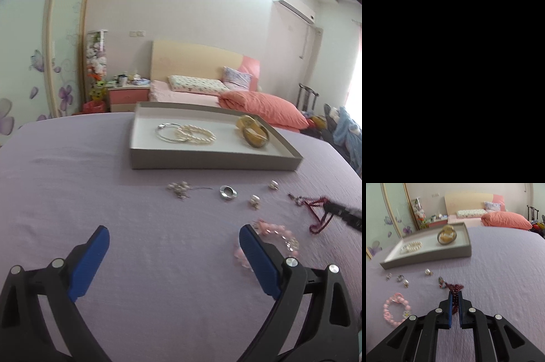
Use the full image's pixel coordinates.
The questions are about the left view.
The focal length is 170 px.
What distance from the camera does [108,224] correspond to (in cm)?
17.2

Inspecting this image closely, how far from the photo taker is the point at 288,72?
1976 millimetres

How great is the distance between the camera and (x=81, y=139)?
0.937ft

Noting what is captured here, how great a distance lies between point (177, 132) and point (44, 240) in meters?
0.288

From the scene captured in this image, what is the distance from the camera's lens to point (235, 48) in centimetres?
171.2

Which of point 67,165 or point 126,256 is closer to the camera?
point 126,256

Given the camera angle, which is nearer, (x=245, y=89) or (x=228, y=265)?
(x=228, y=265)

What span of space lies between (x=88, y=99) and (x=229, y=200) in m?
2.293

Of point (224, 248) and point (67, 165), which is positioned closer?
point (224, 248)

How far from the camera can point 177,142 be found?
0.308 metres

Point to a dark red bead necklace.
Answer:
(321, 221)

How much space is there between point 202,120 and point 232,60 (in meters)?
2.105

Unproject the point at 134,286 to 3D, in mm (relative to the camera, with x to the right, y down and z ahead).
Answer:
(-42, 95, 130)

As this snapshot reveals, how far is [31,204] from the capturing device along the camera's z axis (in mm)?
165

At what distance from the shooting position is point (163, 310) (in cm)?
11.7

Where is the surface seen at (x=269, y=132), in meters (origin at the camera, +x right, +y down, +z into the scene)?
(0.227, -0.125, 0.384)

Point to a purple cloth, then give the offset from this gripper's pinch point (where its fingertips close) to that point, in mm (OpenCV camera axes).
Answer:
(64, 195), offset (-148, -16, 57)

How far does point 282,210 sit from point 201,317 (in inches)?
7.35

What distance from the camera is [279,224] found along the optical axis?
0.664 feet
